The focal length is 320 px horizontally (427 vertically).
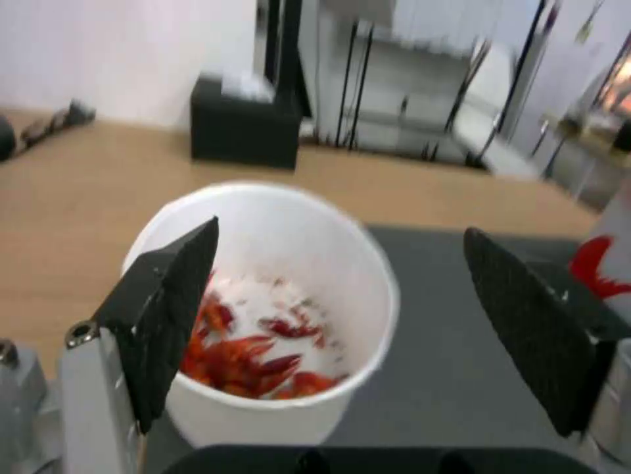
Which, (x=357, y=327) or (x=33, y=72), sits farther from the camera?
(x=33, y=72)

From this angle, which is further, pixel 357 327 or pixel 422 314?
pixel 422 314

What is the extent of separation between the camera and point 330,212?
1.202 feet

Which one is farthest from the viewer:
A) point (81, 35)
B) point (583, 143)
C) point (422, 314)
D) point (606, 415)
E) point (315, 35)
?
point (315, 35)

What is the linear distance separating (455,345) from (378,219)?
9.04 inches

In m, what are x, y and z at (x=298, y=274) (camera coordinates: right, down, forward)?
(-0.020, 0.033, 0.389)

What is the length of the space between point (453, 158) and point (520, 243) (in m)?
3.06

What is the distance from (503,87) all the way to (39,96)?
9.366 feet

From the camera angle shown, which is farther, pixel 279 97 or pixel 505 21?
pixel 505 21

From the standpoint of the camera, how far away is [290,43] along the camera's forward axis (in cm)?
78.3

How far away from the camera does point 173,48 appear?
2.061 ft

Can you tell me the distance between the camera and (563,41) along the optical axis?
2.86m

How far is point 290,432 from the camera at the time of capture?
0.22 m

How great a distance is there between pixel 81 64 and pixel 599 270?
959 mm

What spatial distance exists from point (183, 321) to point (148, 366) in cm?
2.0

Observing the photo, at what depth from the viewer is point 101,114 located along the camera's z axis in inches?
25.61

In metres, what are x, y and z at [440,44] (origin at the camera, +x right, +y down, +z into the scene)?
(1.093, -1.270, 2.766)

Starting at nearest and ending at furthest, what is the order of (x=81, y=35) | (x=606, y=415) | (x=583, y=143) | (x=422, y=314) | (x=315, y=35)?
(x=606, y=415)
(x=422, y=314)
(x=81, y=35)
(x=583, y=143)
(x=315, y=35)

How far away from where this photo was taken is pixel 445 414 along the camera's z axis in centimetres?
32.5

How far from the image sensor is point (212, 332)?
32.2 cm

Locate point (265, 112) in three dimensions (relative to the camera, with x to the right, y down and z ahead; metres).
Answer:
(-0.090, -0.174, 0.588)

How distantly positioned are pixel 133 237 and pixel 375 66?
9.540 ft

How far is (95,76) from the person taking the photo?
623mm
